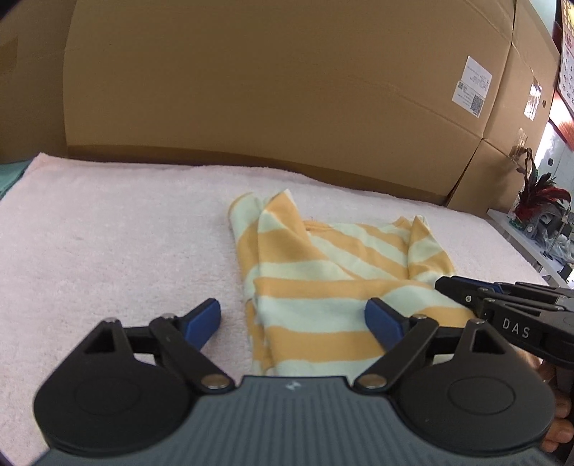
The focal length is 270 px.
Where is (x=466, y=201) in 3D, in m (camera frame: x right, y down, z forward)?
(0.359, -0.078, 0.476)

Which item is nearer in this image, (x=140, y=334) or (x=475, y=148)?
(x=140, y=334)

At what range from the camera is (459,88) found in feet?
1.023

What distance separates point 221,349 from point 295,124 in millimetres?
286

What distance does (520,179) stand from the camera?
492 millimetres

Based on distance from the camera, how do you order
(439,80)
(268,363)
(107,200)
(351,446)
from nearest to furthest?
(351,446), (268,363), (107,200), (439,80)

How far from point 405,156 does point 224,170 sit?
27.5 cm

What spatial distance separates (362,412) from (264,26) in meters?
0.340

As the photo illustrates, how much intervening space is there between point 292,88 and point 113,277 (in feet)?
0.924

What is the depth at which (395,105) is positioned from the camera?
0.324 m

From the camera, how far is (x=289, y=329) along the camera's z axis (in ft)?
0.438

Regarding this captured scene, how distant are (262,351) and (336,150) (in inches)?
11.96

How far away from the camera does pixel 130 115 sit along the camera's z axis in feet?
0.868

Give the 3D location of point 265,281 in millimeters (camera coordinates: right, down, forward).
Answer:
(-18, 26, 158)

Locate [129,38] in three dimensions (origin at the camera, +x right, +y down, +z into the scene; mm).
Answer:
(-194, -234, 200)

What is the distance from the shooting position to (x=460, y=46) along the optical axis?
267mm

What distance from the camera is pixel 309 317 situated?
14.4cm

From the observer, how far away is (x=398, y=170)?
1.320ft

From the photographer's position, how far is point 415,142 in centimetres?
36.9

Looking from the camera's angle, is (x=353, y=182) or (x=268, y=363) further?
(x=353, y=182)

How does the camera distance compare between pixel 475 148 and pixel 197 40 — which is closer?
pixel 197 40

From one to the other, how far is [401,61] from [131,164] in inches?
15.13

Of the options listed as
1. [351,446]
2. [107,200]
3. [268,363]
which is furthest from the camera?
[107,200]
